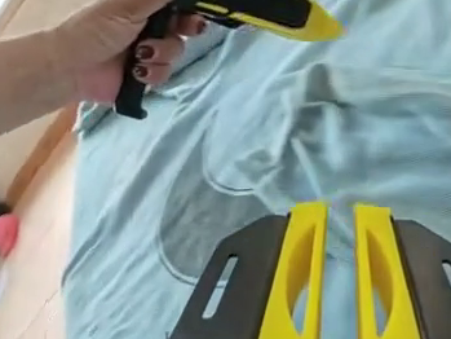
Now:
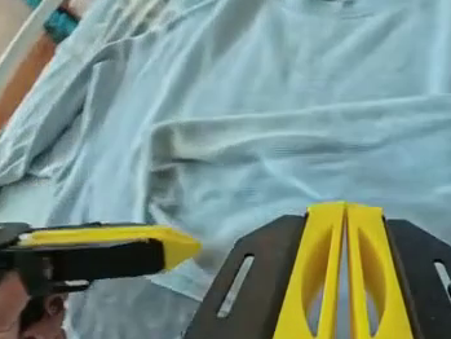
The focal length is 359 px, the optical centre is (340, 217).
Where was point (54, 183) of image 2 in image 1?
[179, 103]
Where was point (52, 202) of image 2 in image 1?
[172, 119]
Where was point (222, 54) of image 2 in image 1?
[377, 13]
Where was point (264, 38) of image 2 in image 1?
[422, 4]
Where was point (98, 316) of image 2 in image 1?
[193, 232]
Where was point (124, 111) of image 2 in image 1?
[266, 50]
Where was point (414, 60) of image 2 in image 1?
out of view
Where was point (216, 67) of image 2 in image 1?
[369, 23]
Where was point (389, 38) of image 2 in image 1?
out of view
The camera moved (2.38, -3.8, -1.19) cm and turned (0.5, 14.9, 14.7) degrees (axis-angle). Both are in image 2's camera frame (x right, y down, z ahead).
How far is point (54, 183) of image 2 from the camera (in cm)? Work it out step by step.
Match in image 1: (179, 103)
Lens distortion: too large to triangulate
Depth ≈ 44.2 cm
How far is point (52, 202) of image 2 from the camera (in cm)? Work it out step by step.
Match in image 1: (172, 119)
Lens distortion: too large to triangulate
Depth ≈ 42.7 cm
